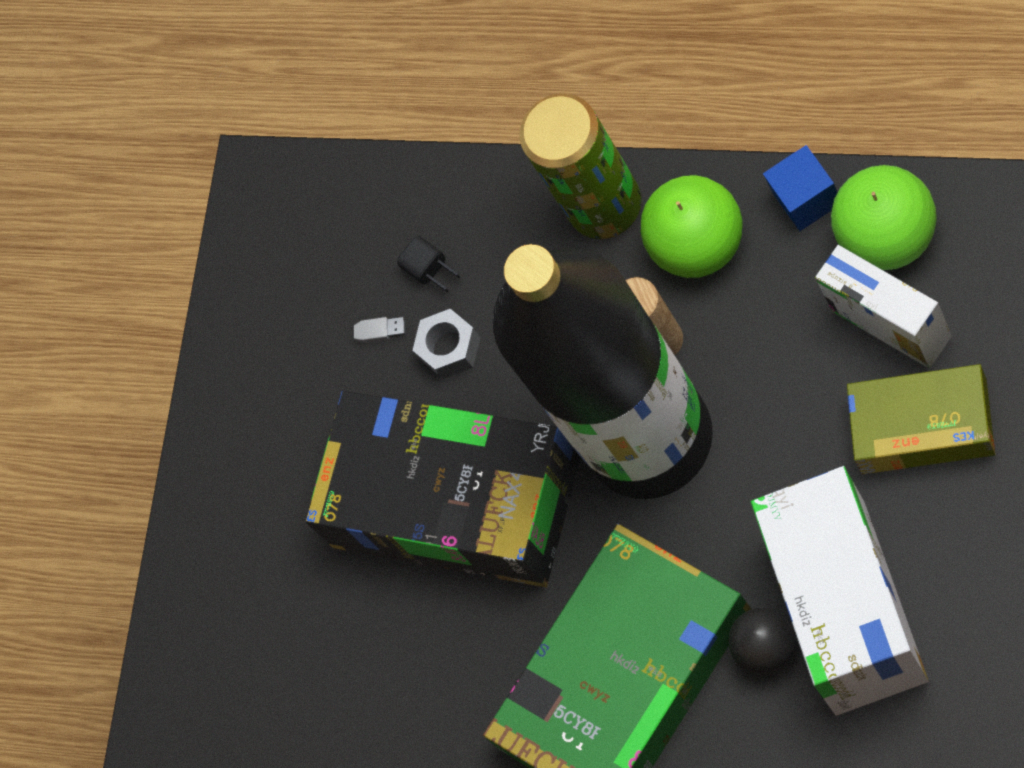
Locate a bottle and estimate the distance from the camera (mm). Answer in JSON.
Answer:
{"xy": [601, 370], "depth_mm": 2036}

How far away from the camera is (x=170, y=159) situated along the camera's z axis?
3.22 meters

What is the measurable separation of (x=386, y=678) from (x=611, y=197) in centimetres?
35.6

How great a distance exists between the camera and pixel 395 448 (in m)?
2.24

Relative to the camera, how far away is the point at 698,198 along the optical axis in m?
2.24

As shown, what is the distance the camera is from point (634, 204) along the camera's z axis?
2302 mm

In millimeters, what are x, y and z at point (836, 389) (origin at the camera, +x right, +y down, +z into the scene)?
(215, 4, 2238)

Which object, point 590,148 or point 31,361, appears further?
point 31,361

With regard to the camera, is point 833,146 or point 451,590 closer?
point 451,590

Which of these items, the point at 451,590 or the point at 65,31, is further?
the point at 65,31

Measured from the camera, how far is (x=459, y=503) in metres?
2.22

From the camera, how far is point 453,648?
2.25 meters

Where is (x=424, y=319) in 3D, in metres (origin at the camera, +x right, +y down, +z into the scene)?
(-0.060, -0.044, 2.313)

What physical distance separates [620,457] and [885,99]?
38.13 inches

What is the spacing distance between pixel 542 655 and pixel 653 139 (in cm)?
99.6

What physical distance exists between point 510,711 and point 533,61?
1100mm

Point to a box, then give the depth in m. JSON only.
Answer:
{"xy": [884, 306], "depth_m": 2.180}

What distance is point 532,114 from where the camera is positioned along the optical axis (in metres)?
2.21

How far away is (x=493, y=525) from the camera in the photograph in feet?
7.23
